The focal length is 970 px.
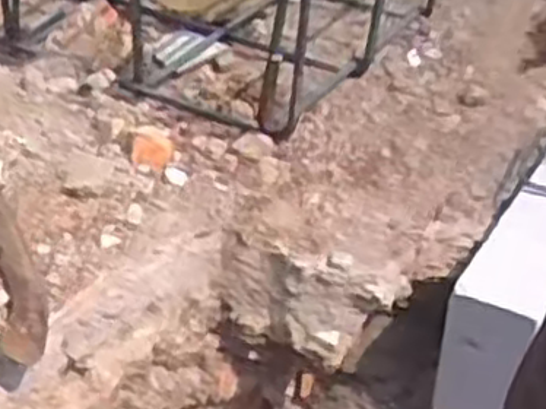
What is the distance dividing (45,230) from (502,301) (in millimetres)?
506

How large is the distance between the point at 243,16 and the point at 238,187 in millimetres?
454

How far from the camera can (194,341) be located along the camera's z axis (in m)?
1.134

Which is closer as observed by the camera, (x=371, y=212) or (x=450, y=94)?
(x=371, y=212)

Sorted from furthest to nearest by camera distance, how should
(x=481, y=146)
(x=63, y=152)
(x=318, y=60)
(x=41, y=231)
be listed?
(x=318, y=60)
(x=481, y=146)
(x=63, y=152)
(x=41, y=231)

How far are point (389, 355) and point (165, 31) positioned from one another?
0.649 m

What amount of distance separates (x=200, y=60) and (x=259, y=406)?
515 millimetres

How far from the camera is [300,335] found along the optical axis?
109.6 centimetres

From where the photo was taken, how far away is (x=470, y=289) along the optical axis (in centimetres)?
106.0

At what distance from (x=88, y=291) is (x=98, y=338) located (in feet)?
0.192

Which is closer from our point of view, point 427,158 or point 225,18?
point 427,158

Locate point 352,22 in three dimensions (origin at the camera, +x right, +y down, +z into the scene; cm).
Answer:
(12.3, -28.4, 157.3)

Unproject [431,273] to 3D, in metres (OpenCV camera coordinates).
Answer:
(0.183, 0.081, 1.142)

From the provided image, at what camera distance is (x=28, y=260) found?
98.3 centimetres

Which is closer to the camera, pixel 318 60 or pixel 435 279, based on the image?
pixel 435 279

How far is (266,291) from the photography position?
3.662 ft

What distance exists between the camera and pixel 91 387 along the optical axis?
104.5cm

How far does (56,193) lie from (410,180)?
1.434 ft

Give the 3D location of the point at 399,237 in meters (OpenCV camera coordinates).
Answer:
(0.146, 0.039, 1.143)

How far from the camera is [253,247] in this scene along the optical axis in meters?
1.116

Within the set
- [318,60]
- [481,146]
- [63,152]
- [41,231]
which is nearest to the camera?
[41,231]

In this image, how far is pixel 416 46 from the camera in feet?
4.945

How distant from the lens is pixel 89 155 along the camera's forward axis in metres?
1.196
